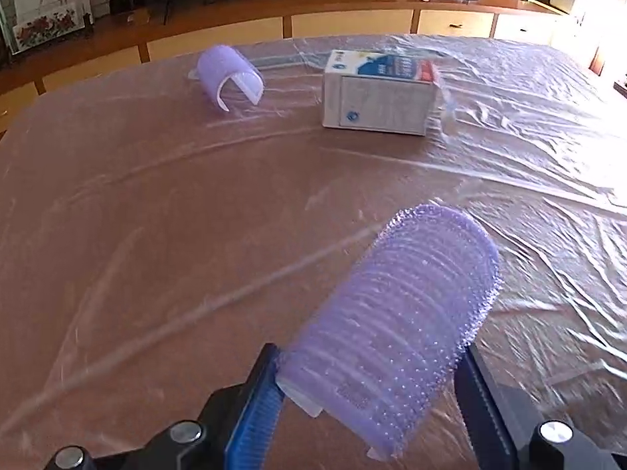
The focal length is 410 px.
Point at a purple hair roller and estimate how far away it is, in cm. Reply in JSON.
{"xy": [396, 333], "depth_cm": 10.5}
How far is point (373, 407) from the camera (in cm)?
9.6
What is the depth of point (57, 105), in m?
0.305
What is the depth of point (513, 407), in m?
0.087
